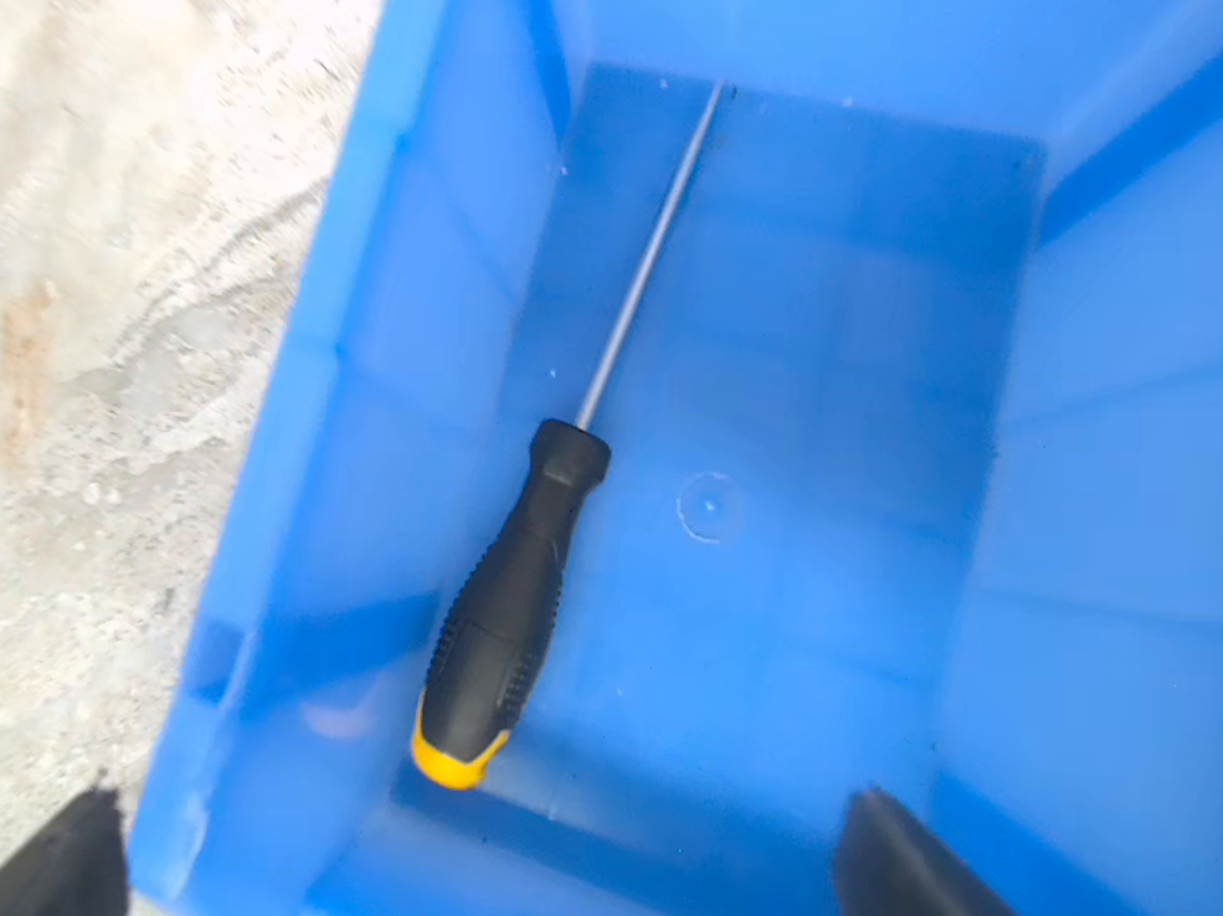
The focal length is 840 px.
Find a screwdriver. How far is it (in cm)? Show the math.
Pixel: (519, 597)
Edges: (439, 783), (712, 88)
Span in pixels = √((712 − 439)² + (783 − 88)²) = 747 px
Physical span ≈ 18.8 cm
Depth = focal length × physical span ÷ span in pixels = 840 × 18.8 ÷ 747 = 21.1 cm
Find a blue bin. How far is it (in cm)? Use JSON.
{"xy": [386, 132], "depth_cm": 13.8}
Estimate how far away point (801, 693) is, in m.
0.209
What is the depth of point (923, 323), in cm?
22.0
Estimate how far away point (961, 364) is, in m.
0.217
